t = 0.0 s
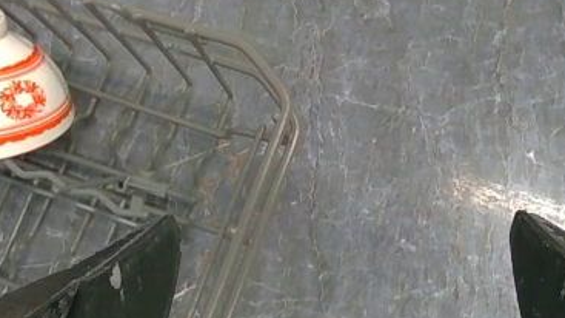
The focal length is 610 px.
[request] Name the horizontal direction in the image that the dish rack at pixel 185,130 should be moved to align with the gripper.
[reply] right
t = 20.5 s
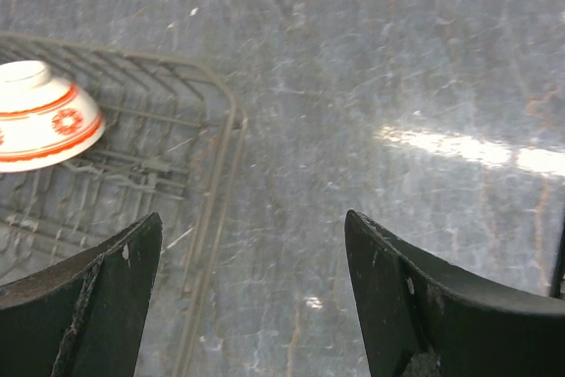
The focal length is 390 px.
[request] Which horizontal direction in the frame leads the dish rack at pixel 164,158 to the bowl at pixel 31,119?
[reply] left
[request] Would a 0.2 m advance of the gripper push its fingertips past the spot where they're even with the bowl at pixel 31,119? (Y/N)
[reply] Y.
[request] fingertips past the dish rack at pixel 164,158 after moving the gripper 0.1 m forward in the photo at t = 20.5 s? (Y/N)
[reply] N.
